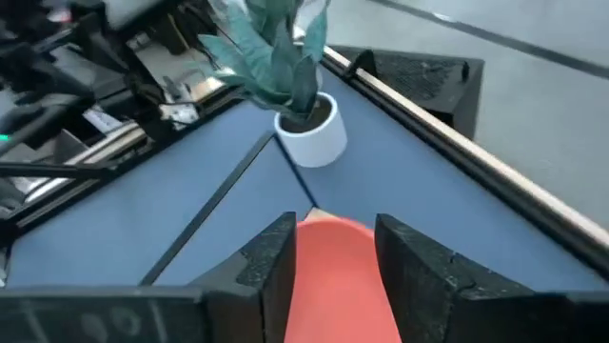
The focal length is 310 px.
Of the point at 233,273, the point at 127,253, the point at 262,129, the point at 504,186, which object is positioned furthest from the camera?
the point at 262,129

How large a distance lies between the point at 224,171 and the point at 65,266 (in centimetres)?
32.5

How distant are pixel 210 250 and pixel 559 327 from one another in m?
0.48

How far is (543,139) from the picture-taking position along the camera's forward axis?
124.5 centimetres

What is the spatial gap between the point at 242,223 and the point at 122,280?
0.688 feet

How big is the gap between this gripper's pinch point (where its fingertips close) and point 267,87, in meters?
0.33

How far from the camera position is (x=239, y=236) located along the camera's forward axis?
0.47 meters

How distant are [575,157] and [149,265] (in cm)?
145.6

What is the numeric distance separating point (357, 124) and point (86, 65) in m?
0.43

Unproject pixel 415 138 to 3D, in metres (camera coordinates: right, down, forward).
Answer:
(0.181, -0.056, 0.506)

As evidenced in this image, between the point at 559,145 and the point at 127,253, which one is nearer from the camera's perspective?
the point at 127,253

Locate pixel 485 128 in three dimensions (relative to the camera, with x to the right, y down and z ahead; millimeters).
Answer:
(810, -201, 1372)

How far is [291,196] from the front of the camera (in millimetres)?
495

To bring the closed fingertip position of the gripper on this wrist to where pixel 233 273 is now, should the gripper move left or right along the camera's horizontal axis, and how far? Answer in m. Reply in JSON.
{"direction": "left", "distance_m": 0.026}

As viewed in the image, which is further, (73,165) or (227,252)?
(73,165)

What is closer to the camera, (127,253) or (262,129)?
(127,253)

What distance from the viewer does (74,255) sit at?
1.814 ft

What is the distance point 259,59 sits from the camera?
0.41 metres

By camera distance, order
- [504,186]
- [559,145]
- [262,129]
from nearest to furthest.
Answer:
[504,186] → [262,129] → [559,145]

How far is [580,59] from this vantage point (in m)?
1.46

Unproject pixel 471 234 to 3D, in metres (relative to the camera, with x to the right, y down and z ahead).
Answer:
(0.205, 0.077, 0.377)

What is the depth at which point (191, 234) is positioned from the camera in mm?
502

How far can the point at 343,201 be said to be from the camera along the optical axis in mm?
460

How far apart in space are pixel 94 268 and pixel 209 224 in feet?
0.71

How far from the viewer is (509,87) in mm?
1483

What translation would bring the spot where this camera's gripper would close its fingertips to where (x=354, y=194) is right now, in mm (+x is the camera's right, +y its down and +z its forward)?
(62, 15, 353)

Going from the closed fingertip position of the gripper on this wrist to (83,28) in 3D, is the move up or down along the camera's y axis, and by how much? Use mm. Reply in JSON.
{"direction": "up", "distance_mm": 208}
